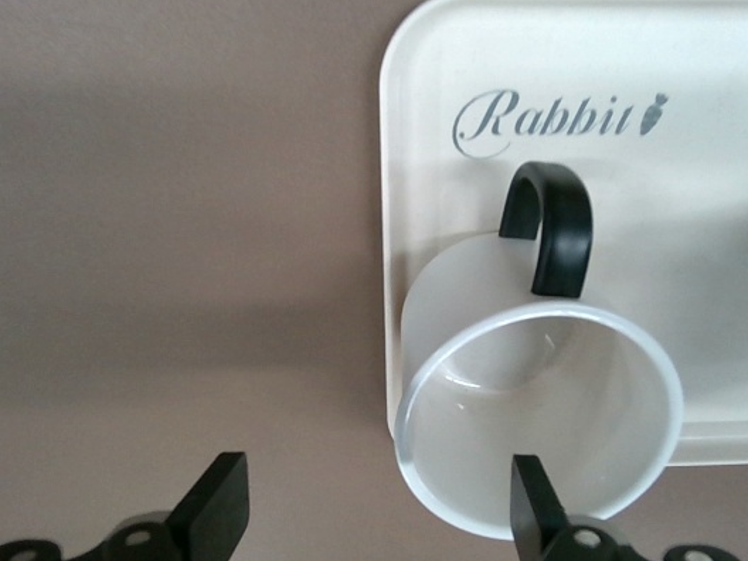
[request] Is the cup near <519, 364> inside a full-height crop that spans from the image's right edge to the gripper?
[reply] Yes
[request] To shove the cup near <519, 364> toward the middle of the image, which side of it do you press on, right or left?
[reply] Right
[request] If the tray near <701, 109> were knocked straight sideways toward the closer of the photo's left and right edges, which edge would it head for, right or left?
[reply] Right
